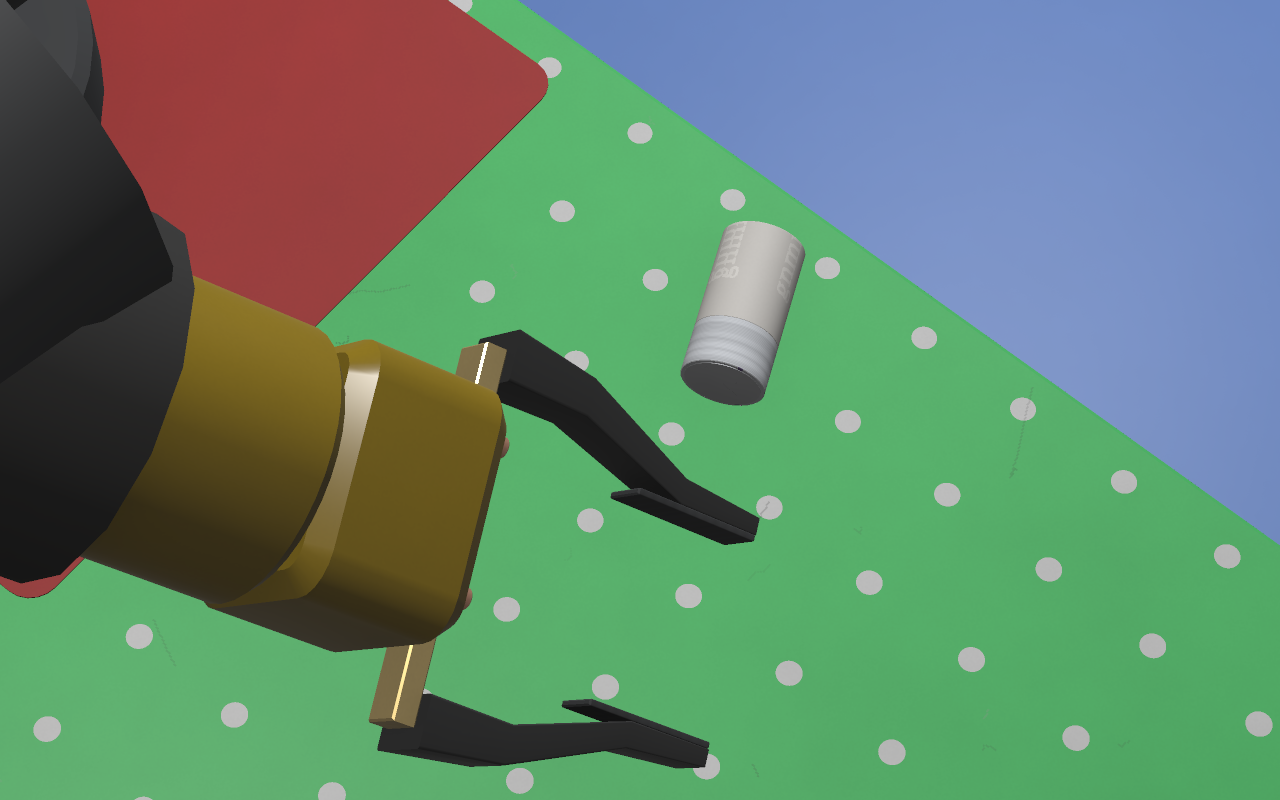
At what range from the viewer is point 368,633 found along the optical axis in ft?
2.257

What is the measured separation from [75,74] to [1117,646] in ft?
1.168

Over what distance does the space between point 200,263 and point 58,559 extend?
36.3 centimetres

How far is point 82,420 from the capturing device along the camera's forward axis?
0.625 meters

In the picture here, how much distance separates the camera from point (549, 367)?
2.378 ft

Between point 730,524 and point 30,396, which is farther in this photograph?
point 730,524

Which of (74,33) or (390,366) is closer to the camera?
(390,366)

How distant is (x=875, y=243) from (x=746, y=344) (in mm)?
1073

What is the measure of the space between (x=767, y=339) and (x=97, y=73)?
0.225m

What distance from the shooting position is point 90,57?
99.6 centimetres

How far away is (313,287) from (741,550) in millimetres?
156

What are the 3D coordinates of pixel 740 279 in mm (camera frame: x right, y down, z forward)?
(30, -36, 971)

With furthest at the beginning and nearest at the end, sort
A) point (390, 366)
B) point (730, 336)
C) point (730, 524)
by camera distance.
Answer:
1. point (730, 336)
2. point (730, 524)
3. point (390, 366)

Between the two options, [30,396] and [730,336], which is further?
[730,336]

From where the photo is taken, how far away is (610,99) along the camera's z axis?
103.0 centimetres

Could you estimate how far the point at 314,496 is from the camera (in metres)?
0.662

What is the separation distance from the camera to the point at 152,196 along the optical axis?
39.75 inches

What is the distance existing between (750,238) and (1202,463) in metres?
1.032

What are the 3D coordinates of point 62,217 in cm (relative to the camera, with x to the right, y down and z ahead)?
(-10.7, -3.4, 60.7)

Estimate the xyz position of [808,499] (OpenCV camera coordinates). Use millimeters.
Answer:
(50, 29, 967)

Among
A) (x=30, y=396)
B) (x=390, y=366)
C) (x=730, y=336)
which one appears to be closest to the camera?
(x=30, y=396)

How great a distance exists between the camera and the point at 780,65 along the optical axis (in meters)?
2.085

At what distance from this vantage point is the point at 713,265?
0.984m
